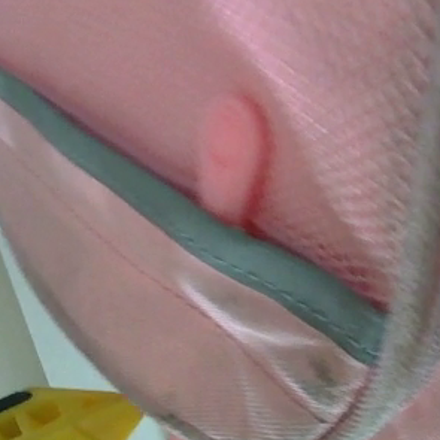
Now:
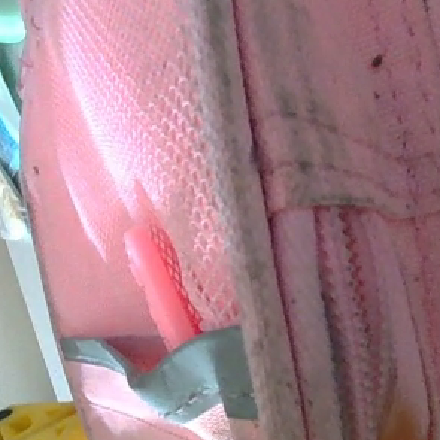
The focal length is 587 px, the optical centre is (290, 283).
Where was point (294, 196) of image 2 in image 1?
moved
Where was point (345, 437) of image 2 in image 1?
moved
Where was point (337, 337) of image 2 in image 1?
moved
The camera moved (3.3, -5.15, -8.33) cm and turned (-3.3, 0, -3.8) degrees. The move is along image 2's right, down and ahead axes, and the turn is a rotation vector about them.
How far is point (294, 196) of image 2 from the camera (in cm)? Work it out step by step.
Same point in image 1: it moved, so can't triangulate
Depth ≈ 6.7 cm
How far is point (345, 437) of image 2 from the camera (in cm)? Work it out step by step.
Same point in image 1: it moved, so can't triangulate
Depth ≈ 7.1 cm
